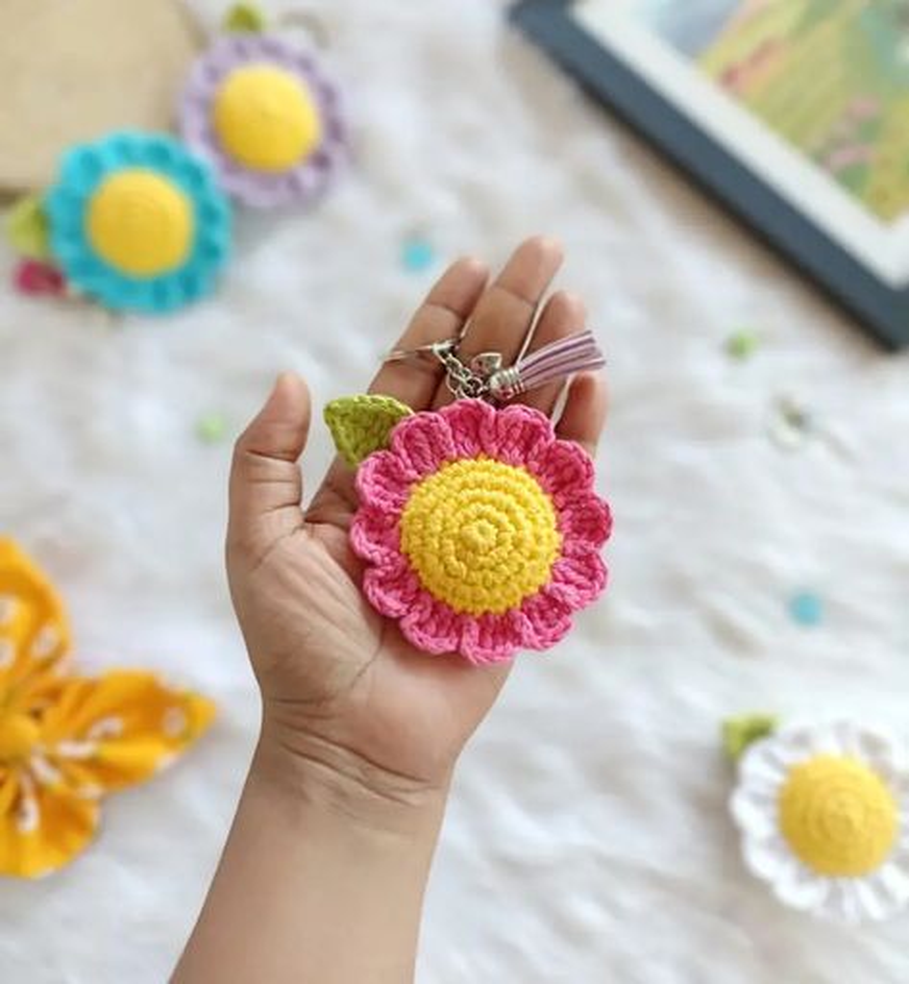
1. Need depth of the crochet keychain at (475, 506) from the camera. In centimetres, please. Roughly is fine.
57
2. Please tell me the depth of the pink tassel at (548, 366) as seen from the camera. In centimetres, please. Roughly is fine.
59
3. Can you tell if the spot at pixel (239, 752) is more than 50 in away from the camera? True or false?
false
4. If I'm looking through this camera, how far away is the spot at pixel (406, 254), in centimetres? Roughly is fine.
75
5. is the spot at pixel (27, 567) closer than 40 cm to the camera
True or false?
false
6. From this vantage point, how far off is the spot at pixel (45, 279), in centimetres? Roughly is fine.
74
